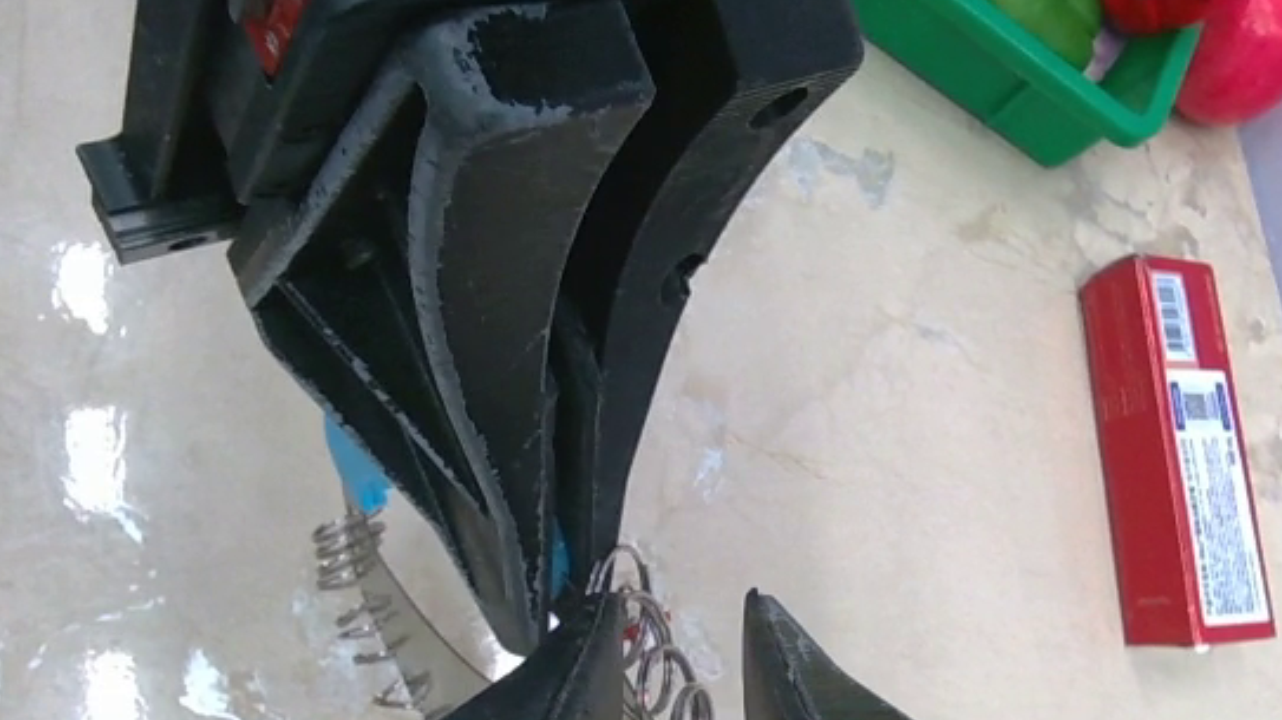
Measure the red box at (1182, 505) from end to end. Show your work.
Actual size: about 18.3 cm
Edges: (1150, 259), (1201, 645)
Size in the image = sqrt((1201 - 1150)^2 + (645 - 259)^2) = 389 px
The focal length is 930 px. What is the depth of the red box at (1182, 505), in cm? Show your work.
Depth = focal length * actual size / size in the image = 930 * 18.3 / 389 = 43.8 cm
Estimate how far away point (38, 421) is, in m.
0.331
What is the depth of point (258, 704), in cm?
33.6
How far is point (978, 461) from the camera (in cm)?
44.4
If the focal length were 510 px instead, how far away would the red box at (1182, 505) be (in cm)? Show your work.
Depth = focal length * actual size / size in the image = 510 * 18.3 / 389 = 24.0 cm
